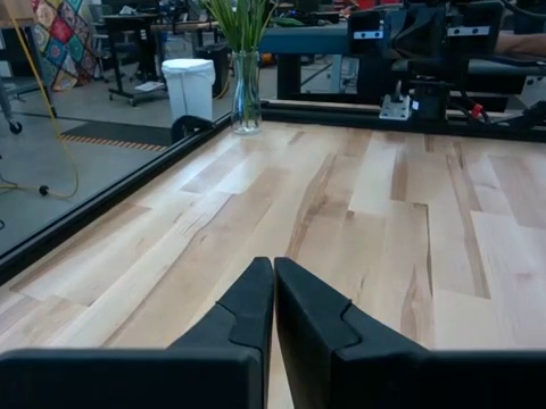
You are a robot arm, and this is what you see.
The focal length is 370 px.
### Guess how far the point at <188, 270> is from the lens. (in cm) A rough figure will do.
34 cm

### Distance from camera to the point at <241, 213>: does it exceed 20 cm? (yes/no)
yes

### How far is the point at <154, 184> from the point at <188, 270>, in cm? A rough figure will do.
20 cm

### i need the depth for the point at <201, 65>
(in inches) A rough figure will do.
114 in

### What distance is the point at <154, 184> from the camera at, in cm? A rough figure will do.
50 cm

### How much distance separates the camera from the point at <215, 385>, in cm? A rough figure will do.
3 cm

